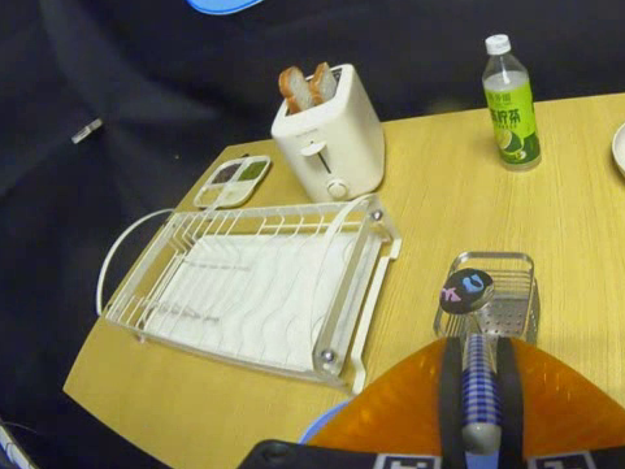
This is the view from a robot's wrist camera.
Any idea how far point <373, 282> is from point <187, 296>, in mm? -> 326 millimetres
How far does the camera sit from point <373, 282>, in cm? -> 49.4 centimetres
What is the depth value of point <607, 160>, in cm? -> 45.6 centimetres
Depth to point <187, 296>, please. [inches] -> 26.0 inches
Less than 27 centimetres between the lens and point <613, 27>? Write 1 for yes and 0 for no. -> 0
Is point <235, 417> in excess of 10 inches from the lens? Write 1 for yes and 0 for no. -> 1
